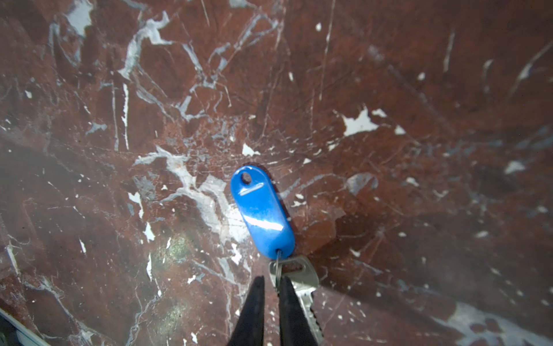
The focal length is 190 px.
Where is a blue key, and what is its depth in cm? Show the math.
Pixel: (252, 190)
Opposite edges: (244, 221), (281, 204)
Apparent size = sqrt((281 - 244)^2 + (221 - 204)^2) = 41 px
Actual size ≈ 2.1 cm
Depth = focal length * actual size / apparent size = 190 * 2.1 / 41 = 9.7 cm
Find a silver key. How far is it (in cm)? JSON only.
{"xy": [304, 278], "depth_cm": 10.1}
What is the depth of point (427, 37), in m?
0.065
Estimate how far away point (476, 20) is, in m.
0.061
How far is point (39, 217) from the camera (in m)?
0.176
